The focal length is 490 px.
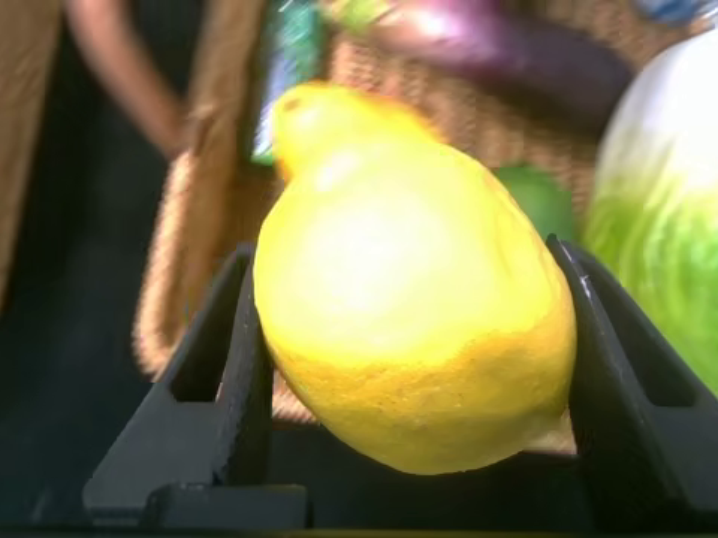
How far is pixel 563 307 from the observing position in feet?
0.330

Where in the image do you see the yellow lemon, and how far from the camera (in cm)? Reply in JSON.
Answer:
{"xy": [410, 299], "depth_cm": 8.5}

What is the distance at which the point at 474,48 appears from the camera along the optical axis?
0.233 metres

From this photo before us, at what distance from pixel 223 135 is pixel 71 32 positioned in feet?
0.382

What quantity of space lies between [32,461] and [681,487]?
25.3 cm

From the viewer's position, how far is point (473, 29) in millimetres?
229

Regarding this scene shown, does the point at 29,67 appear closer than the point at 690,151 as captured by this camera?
No

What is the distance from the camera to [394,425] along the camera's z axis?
0.094 metres

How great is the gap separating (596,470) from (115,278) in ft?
0.719

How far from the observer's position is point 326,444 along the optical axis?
238 mm

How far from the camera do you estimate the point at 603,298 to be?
4.28 inches

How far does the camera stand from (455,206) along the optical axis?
0.091m

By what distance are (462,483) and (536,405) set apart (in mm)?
166

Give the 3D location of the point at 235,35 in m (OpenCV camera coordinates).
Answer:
(-0.050, -0.096, 0.201)

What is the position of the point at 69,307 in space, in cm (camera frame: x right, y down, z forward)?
(-13.6, 1.8, 23.2)

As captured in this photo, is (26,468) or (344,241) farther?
(26,468)

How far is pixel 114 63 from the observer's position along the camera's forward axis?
14.3 cm

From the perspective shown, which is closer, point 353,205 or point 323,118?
point 353,205
